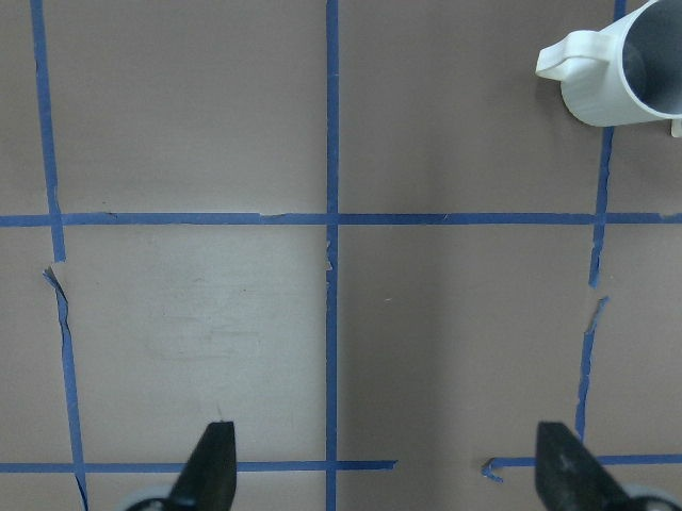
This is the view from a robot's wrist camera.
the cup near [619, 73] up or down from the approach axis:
up
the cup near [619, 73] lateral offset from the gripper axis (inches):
6.7 right
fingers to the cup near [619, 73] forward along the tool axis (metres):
0.188
